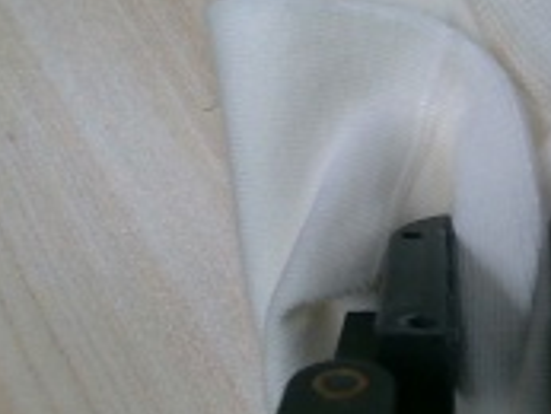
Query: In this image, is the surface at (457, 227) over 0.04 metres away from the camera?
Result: yep
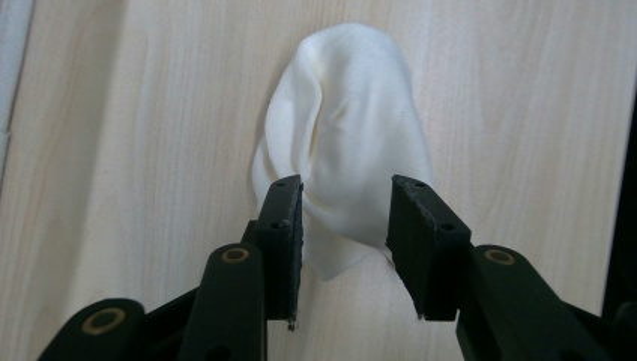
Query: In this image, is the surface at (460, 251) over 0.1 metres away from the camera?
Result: nope
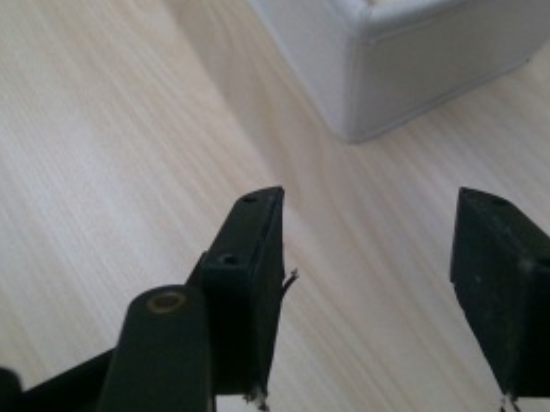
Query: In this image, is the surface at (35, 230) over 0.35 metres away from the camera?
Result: nope
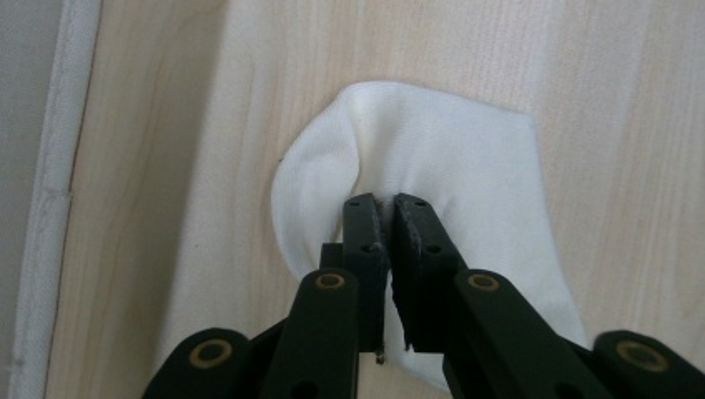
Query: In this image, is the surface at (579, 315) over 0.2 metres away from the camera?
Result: nope
